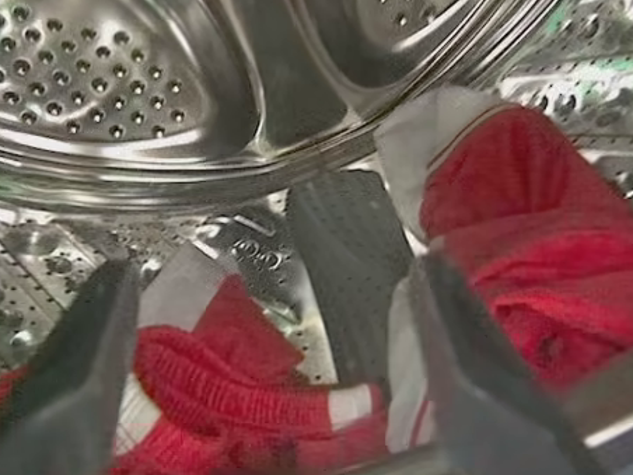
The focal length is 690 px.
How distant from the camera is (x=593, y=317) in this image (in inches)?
9.98

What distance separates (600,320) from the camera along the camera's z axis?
252mm

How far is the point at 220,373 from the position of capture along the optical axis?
25.4cm

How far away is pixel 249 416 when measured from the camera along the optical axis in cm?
24.9

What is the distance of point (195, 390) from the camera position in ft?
0.815

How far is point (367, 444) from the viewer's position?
24.5 cm
